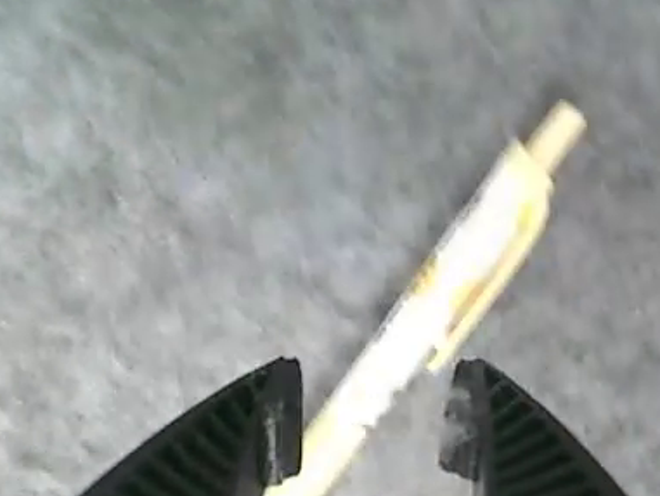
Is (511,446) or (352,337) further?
(352,337)

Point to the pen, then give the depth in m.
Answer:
[465, 267], 0.159 m

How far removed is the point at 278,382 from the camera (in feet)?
0.406

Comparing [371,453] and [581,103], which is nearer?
[581,103]

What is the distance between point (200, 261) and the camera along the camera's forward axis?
0.537 feet

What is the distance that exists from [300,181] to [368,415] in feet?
0.185

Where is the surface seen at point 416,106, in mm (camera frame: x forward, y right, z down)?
(148, 16, -27)

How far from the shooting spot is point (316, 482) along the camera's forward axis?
0.183m

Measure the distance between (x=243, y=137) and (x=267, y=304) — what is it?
1.42 inches

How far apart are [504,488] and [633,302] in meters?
0.076

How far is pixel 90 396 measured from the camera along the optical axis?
17.8 centimetres

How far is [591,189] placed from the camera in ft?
0.496

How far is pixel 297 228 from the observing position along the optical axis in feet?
0.522

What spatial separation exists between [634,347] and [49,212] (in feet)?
0.411

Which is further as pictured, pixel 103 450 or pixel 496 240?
pixel 103 450

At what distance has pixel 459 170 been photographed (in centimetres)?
15.2

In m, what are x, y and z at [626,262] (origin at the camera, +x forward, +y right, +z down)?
(0.157, 0.060, 0.003)

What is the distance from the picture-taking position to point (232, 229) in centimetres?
16.0
